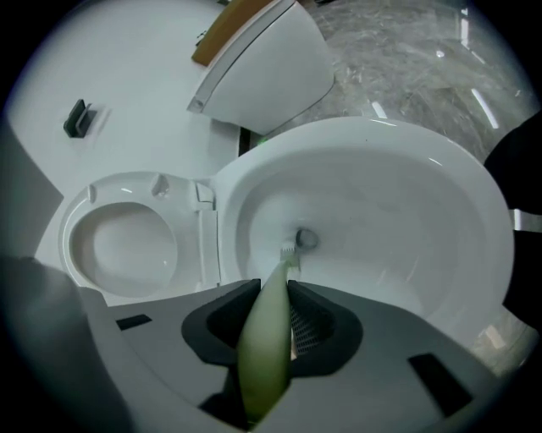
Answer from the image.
<question>Let me know the depth of pixel column 163, row 185.</question>
<answer>22.9 cm.</answer>
<question>If you stretched a string from pixel column 176, row 135 straight to pixel column 218, row 161, how long would it be?</question>
<answer>28.9 cm.</answer>
<question>Distance from camera: which is greater, pixel column 204, row 110 or pixel column 218, row 161?</question>
<answer>Pixel column 218, row 161.</answer>
<question>distance pixel column 220, row 298 and pixel column 183, row 205</question>
<answer>26.7 cm.</answer>
<question>How far apart, point to point, are pixel column 204, row 110 and pixel column 163, row 185?</question>
<answer>54.1 cm.</answer>
<question>Can you tell how far pixel column 176, row 135 is from the camera?</question>
<answer>52.9 cm.</answer>
<question>the depth at pixel column 177, row 233?</question>
<answer>23.1 cm.</answer>
<question>Is the distance from the camera to pixel column 183, row 205 smaller than the distance from the camera to pixel column 220, row 298? Yes or no?</question>
<answer>No.</answer>
